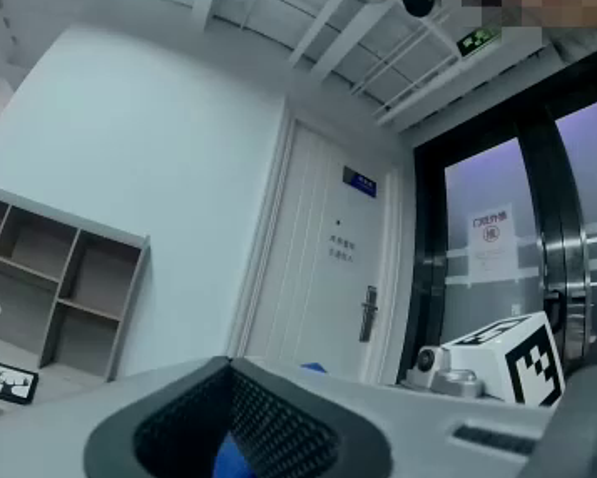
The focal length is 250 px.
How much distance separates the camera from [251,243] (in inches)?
46.47

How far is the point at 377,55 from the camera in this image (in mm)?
1618

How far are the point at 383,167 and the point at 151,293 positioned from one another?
5.754 ft

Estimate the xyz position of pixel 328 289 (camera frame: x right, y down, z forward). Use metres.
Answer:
(0.174, 0.287, 1.444)

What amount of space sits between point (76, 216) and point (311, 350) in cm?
132.9

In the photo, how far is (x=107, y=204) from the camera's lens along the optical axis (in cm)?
86.1

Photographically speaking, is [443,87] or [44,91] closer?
[44,91]

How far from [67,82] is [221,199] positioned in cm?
103.4

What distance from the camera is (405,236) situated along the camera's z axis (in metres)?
1.841

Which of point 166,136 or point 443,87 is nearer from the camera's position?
point 166,136

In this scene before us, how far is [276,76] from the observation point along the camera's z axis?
1.496 meters

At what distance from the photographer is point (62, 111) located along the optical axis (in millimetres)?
780

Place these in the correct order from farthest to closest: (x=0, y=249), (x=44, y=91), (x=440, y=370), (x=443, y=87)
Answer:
(x=443, y=87), (x=44, y=91), (x=0, y=249), (x=440, y=370)

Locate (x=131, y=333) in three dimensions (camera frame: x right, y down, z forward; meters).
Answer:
(-0.661, 0.397, 0.838)

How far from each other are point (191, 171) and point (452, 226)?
1.812m

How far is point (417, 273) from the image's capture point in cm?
182.9

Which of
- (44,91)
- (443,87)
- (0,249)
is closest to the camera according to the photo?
(0,249)

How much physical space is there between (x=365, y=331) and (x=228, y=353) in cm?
88.5

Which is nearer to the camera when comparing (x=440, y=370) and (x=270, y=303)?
(x=440, y=370)

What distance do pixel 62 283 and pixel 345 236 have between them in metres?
1.462

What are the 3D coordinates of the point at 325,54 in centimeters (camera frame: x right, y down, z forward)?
(23.4, -121.9, 150.1)

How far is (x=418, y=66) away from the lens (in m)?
1.633

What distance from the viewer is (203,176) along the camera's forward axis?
3.665 ft
